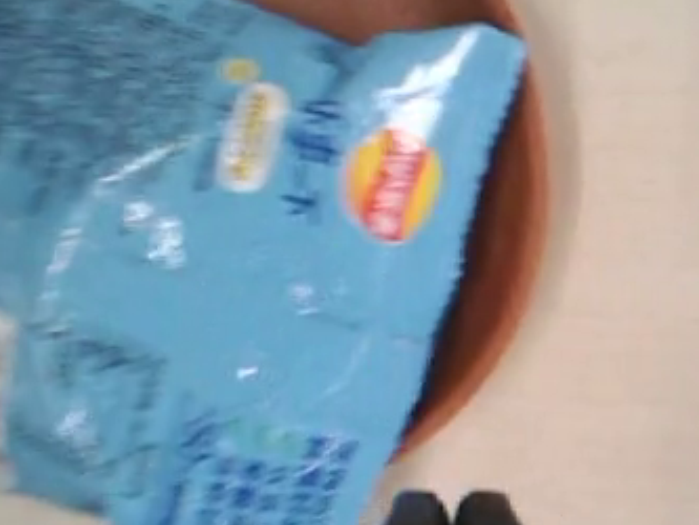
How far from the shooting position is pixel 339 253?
186mm

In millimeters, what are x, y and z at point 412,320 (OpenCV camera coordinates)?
(11, 10, 183)

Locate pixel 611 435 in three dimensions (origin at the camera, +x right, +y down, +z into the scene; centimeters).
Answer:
(5.7, 3.8, 22.2)

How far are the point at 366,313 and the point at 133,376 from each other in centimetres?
4.7

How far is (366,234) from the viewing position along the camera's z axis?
18.4 centimetres

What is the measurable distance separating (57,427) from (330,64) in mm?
87

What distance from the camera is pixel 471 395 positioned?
210 mm

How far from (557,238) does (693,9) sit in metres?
0.053

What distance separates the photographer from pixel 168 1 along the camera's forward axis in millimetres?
193

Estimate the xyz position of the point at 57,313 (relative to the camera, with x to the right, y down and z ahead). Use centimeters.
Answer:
(-5.5, 1.0, 20.0)

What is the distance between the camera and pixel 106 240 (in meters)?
0.196

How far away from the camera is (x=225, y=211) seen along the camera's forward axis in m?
0.193

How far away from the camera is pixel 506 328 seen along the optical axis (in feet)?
0.675

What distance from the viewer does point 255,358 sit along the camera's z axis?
0.193m

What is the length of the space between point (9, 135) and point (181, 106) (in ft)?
0.112

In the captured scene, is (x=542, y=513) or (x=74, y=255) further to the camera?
(x=542, y=513)

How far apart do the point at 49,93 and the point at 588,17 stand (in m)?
0.107

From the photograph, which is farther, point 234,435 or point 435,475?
point 435,475

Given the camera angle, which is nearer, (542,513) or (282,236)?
(282,236)

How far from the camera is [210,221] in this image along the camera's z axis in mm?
193

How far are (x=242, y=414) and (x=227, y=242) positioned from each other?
32 mm
